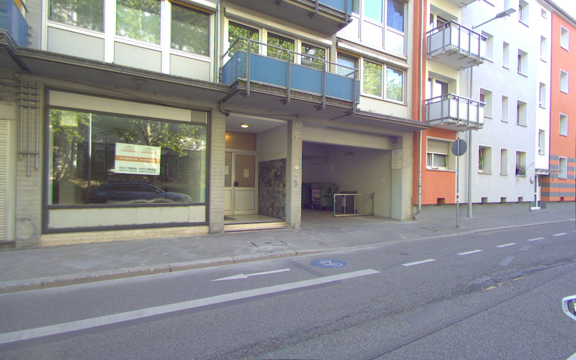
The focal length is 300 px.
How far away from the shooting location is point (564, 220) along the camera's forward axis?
1342 centimetres

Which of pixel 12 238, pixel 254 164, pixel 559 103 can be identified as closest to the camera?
pixel 12 238

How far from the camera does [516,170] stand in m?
16.6

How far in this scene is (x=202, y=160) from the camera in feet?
28.6

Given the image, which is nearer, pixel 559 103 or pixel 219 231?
pixel 219 231

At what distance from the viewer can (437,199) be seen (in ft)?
44.4

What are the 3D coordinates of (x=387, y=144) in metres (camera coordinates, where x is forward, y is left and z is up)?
(12.52, -4.13, 1.53)

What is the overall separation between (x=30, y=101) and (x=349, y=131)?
9328mm

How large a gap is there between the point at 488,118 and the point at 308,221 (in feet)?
38.1

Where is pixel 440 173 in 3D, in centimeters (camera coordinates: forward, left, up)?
(1319, -671, 37)

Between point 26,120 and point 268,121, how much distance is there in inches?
237

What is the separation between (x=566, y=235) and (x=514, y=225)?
95.6 inches

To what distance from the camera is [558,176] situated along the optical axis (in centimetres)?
1970

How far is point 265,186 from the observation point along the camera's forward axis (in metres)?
11.5

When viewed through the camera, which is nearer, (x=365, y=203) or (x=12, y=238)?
(x=12, y=238)

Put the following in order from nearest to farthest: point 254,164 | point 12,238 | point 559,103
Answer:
point 12,238 < point 254,164 < point 559,103

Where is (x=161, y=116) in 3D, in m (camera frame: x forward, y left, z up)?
(7.57, 3.31, 1.62)

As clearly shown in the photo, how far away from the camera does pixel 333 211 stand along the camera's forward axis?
13.9m

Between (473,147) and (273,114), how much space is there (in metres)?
10.9

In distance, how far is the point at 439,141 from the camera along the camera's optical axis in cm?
1365

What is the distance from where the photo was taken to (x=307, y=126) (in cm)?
1040

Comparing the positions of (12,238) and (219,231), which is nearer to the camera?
(12,238)

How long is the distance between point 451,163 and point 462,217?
249 centimetres
